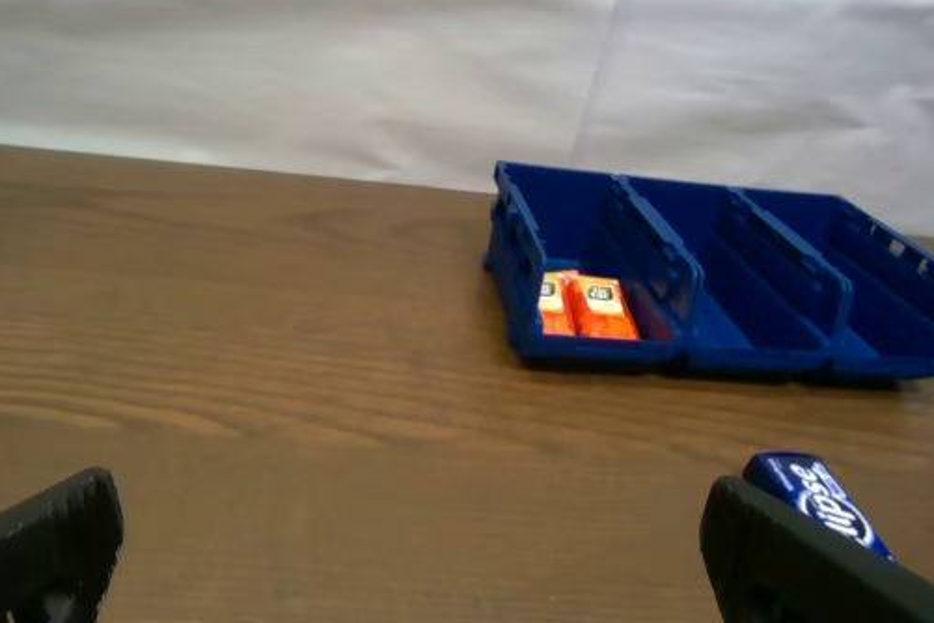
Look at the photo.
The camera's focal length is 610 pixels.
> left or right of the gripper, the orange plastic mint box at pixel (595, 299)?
right
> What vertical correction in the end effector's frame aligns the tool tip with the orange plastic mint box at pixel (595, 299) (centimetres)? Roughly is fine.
11 down
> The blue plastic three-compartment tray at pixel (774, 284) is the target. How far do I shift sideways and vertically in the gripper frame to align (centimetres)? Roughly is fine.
25 right; 11 down
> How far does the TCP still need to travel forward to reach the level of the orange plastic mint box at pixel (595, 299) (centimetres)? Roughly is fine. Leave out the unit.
30
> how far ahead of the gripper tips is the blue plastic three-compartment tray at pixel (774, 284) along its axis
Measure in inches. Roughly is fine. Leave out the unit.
13
